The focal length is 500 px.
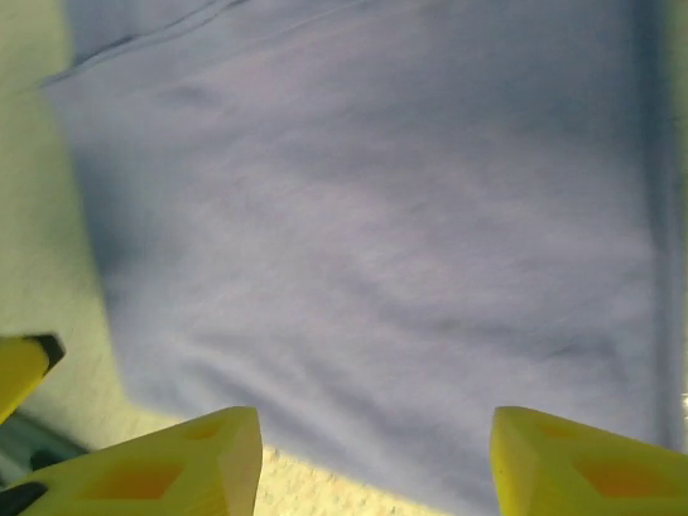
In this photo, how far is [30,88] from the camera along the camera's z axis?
351 millimetres

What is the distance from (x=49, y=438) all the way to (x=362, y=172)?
1.467 ft

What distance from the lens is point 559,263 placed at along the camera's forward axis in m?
0.15

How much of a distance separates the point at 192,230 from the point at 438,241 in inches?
5.77

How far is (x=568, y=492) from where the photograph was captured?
0.196 feet

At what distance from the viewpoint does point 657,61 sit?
122mm

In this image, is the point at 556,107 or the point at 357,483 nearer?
the point at 556,107

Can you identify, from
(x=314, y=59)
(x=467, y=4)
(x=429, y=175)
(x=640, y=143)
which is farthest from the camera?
(x=314, y=59)

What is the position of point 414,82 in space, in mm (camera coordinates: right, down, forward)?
(24, -60, 166)

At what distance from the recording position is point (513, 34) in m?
0.14

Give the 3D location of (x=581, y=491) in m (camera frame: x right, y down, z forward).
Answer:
(0.029, 0.029, 0.060)

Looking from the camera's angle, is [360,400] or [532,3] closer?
[532,3]

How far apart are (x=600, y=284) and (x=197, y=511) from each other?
0.13 m

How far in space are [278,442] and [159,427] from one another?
12.2cm

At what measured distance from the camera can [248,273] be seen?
0.24 meters

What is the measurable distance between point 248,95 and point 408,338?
12.6cm

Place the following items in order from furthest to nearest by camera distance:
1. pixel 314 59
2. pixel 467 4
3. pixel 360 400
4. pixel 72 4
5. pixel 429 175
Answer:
pixel 72 4 → pixel 360 400 → pixel 314 59 → pixel 429 175 → pixel 467 4

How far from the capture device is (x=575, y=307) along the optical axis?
0.15m

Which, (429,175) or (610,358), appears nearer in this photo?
(610,358)

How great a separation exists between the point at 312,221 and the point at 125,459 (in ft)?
0.48

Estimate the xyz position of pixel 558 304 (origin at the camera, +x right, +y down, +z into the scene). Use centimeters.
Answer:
(6.8, 1.5, 15.2)

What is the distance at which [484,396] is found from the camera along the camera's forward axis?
0.17m

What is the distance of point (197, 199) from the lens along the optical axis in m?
0.26
